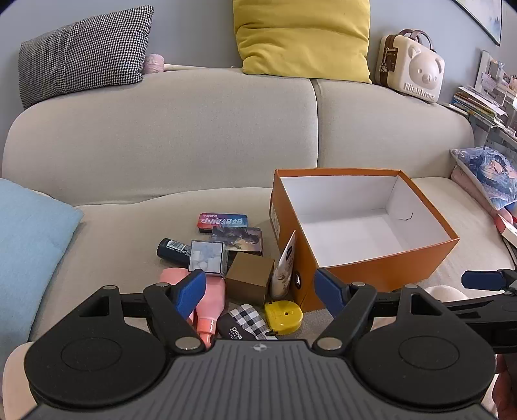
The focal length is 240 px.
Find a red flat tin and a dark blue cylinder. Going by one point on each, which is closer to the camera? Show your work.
Red flat tin: pixel (223, 221), depth ≈ 44.7 cm
Dark blue cylinder: pixel (171, 250), depth ≈ 37.8 cm
Depths: 37.8 < 44.7
Answer: dark blue cylinder
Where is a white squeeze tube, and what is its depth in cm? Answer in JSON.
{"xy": [286, 268], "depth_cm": 31.5}
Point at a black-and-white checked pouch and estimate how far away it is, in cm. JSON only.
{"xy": [247, 318], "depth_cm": 29.0}
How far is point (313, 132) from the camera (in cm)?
59.7
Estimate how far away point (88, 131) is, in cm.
47.0
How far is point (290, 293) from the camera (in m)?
0.346
